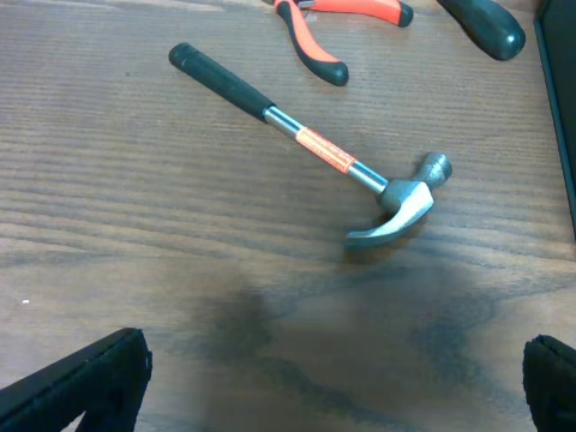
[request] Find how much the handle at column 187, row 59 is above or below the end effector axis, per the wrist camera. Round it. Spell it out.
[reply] up five centimetres
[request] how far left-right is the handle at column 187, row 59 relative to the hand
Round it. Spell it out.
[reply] left nine centimetres
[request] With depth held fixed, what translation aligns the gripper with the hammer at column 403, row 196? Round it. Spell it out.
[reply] right three centimetres and up zero centimetres
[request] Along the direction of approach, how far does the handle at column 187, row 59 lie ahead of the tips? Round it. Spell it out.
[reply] eighteen centimetres
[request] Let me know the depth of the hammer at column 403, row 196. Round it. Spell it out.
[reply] eighteen centimetres
